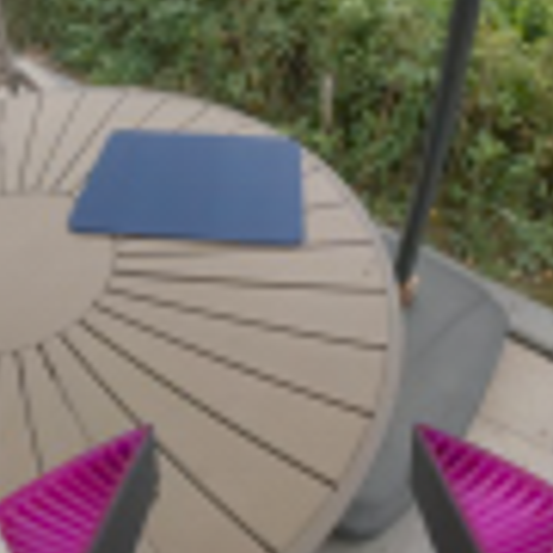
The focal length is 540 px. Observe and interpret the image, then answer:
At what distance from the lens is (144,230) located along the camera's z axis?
54.1 centimetres

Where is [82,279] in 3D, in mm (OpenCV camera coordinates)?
(-184, 5, 489)

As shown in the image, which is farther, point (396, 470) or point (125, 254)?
point (396, 470)

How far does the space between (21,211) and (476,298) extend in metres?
1.156

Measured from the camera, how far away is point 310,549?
33.8 cm

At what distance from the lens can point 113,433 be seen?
0.384 meters

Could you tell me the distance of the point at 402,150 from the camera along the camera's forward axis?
63.71 inches

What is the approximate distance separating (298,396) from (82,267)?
0.243 meters

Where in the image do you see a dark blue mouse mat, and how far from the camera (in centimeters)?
(193, 187), 59.8 centimeters

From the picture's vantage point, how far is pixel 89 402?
1.314ft

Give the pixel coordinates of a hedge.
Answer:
(525,39)

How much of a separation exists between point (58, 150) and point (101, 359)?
13.33 inches

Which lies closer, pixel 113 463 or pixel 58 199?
pixel 113 463

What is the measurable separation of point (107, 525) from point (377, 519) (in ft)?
3.050

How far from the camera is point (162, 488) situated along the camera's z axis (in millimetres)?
358

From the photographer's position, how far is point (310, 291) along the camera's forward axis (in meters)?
0.504

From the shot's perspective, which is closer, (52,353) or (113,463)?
(113,463)

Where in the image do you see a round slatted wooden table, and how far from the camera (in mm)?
(33, 347), 431 mm

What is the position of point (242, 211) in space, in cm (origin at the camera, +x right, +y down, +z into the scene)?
(-3.6, -6.9, 57.4)

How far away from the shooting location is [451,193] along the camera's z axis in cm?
155.9
